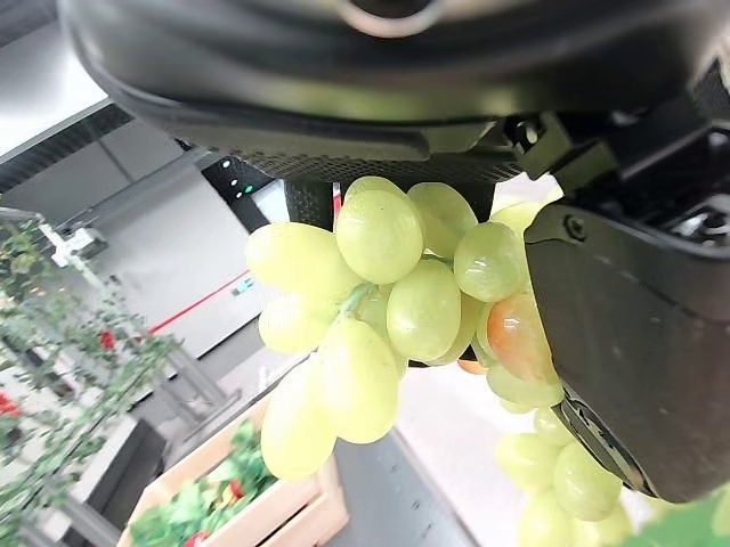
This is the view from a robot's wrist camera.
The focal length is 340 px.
Say which is nearer to the lens: the spot at x=609, y=334 or the spot at x=274, y=465.
Answer: the spot at x=609, y=334
Let me know the depth of the spot at x=277, y=460. Answer in cm. Round it.
Answer: approx. 9 centimeters
The spot at x=322, y=278 — depth? Answer in cm. Round it.
Answer: approx. 10 centimeters
Could you estimate how far the spot at x=359, y=231 is from the camera? Answer in cm. Round it.
Answer: approx. 8 centimeters
Give the depth of the spot at x=548, y=383 relative to the camera. Answer in cm. Round it.
Answer: approx. 9 centimeters
